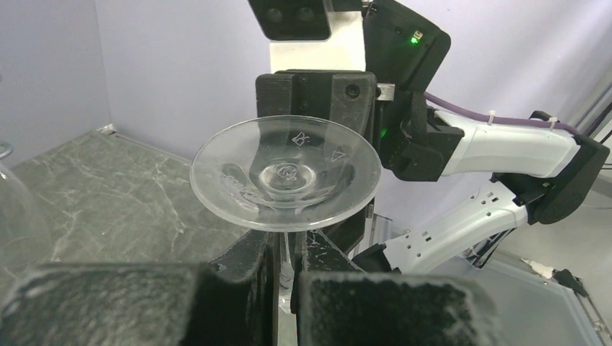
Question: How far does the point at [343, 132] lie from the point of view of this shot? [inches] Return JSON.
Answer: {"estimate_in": 5.2}

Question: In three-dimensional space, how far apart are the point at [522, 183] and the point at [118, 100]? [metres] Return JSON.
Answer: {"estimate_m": 0.891}

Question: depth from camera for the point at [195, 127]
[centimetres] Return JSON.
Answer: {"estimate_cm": 78.4}

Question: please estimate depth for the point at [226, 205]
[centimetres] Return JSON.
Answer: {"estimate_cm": 9.8}

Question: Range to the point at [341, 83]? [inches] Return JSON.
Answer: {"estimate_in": 6.4}

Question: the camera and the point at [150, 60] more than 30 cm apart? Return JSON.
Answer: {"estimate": true}

